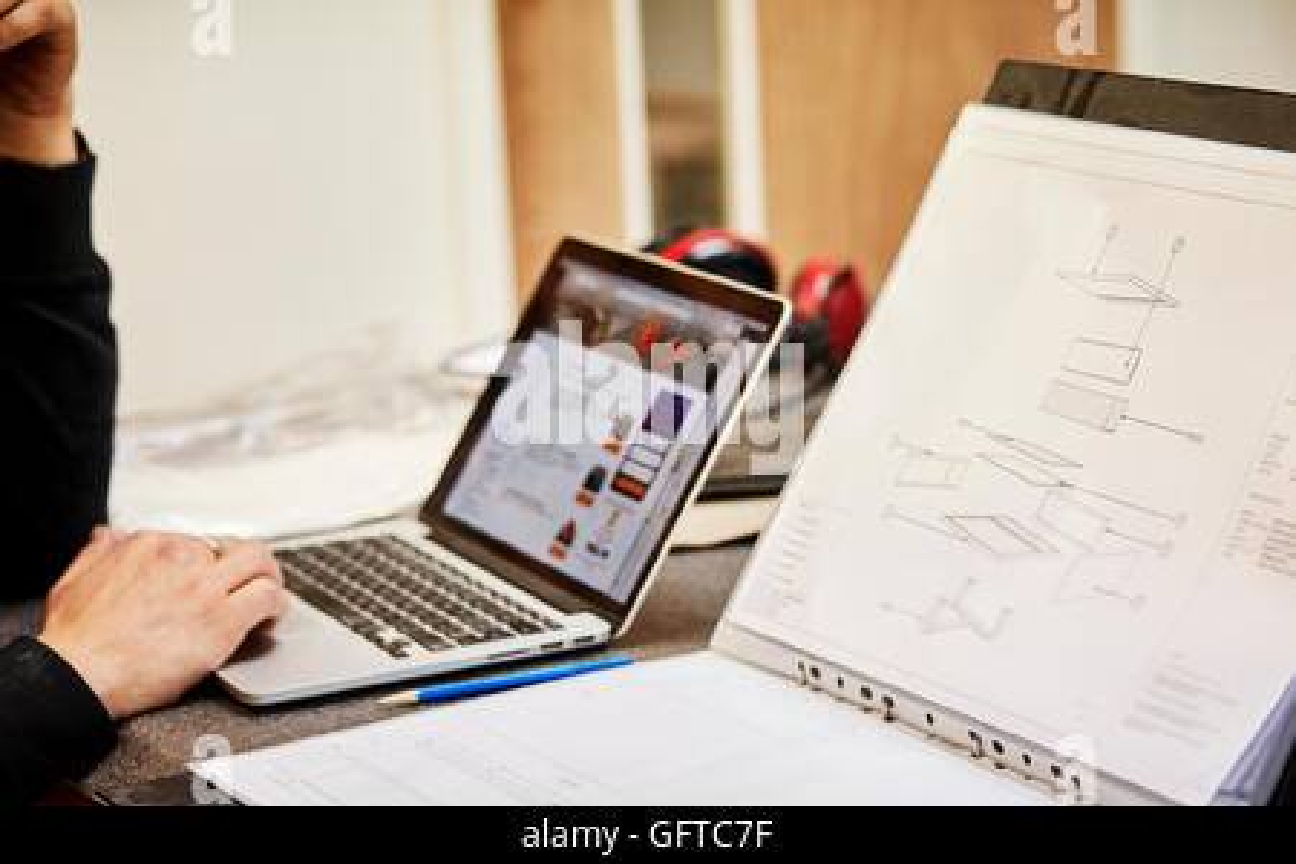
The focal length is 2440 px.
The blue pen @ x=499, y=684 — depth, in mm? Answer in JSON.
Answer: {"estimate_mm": 1249}
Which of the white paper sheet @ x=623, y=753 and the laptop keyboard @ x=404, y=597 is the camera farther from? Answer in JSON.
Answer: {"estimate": "laptop keyboard"}
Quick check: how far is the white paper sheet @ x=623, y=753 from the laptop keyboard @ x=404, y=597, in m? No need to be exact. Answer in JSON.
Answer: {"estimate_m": 0.27}
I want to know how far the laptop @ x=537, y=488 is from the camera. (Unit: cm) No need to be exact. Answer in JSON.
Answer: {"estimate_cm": 142}
